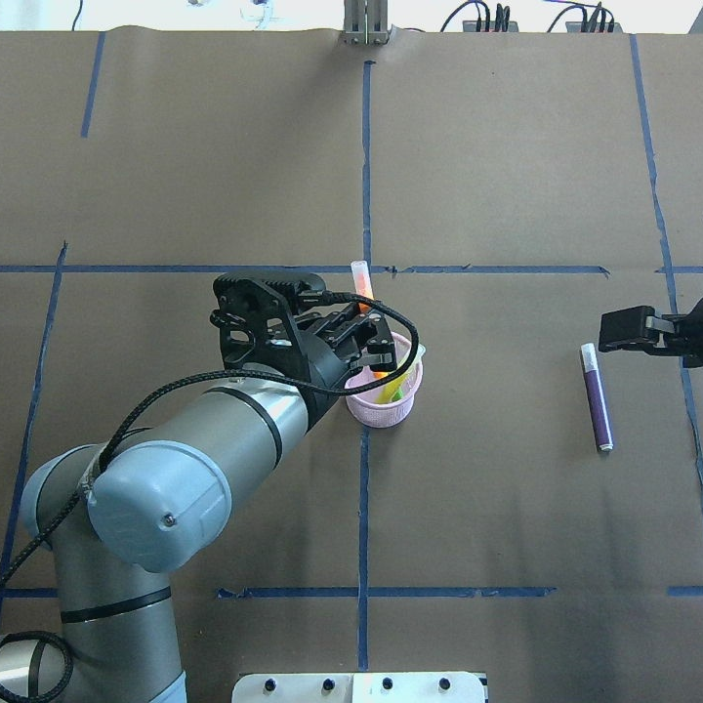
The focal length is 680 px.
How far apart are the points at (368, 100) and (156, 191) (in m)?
0.329
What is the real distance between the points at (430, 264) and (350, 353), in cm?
36.4
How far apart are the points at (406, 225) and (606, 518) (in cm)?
44.9
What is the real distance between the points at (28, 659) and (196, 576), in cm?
30.4
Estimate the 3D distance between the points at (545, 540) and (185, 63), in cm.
83.8
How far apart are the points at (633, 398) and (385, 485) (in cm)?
32.3
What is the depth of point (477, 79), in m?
1.012
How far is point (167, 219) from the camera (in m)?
0.924
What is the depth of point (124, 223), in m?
0.919
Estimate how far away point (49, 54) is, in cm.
102.2
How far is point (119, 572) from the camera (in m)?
0.465
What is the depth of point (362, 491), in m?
0.794
